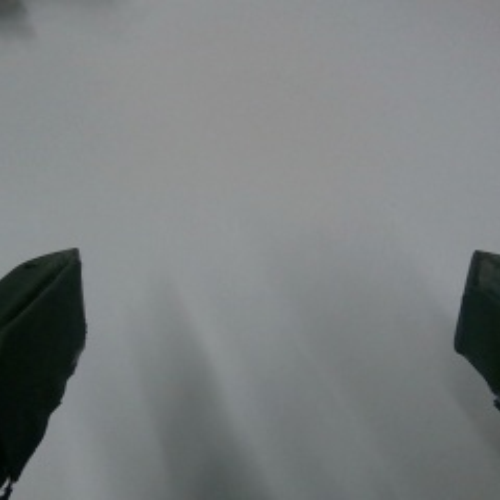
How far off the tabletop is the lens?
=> Approximately 14.0 centimetres.
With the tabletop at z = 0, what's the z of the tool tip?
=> Approximately 4.7 centimetres.
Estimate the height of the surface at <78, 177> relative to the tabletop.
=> Approximately 0.0 centimetres.
